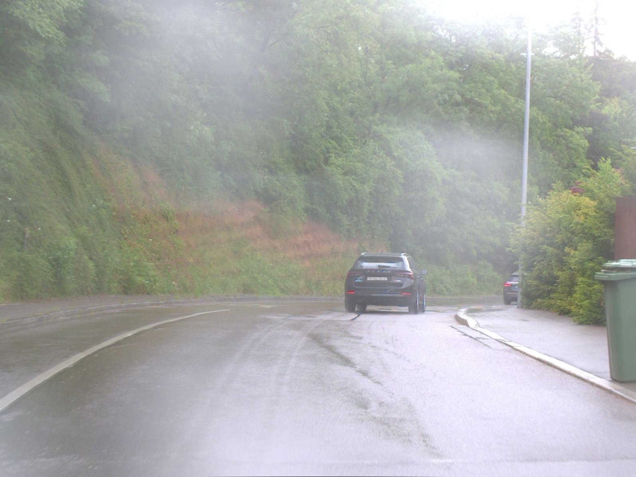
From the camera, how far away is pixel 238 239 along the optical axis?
1901 inches

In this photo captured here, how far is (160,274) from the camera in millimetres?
37831

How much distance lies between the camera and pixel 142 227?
3884 centimetres

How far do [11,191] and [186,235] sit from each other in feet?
55.9

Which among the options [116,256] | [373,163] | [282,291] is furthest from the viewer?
[373,163]

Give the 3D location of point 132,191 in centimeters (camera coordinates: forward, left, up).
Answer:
(3955, 538, 136)

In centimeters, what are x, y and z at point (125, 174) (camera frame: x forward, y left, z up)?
(3955, 558, 185)

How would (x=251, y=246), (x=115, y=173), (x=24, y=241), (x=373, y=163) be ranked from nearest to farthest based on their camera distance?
(x=24, y=241) < (x=115, y=173) < (x=251, y=246) < (x=373, y=163)

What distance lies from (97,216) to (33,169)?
6080 millimetres

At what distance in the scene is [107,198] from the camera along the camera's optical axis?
3386 cm

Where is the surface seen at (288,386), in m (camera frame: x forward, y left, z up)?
(12.04, 0.26, -1.30)

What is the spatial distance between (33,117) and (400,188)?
117ft

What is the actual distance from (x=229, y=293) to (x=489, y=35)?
145 feet

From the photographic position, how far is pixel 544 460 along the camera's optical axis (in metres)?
8.48

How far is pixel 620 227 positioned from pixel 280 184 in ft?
110

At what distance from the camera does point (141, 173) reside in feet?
135

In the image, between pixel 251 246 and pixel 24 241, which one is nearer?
pixel 24 241

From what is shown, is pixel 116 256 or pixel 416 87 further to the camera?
pixel 416 87

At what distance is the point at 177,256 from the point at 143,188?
2.34m

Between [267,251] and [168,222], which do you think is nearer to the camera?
[168,222]

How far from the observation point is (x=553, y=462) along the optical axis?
8.40 metres

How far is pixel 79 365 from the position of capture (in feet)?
45.4

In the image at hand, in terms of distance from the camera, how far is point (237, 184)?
172ft
